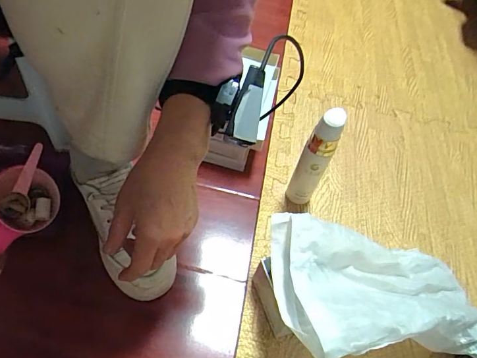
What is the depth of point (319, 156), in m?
0.517
